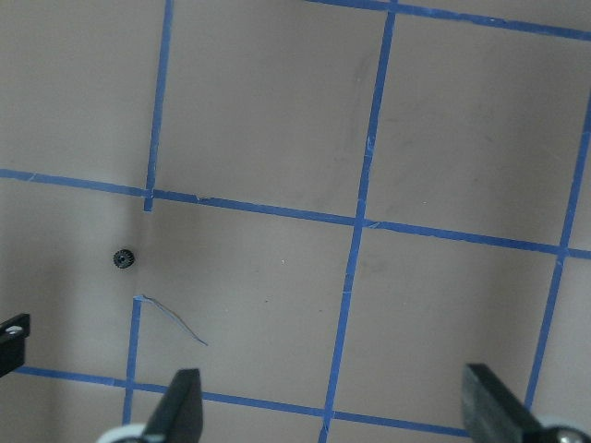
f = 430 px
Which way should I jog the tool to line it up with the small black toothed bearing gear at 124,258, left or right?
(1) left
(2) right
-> 1
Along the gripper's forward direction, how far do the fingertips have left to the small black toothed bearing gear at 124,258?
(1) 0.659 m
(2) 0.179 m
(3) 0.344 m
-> 3
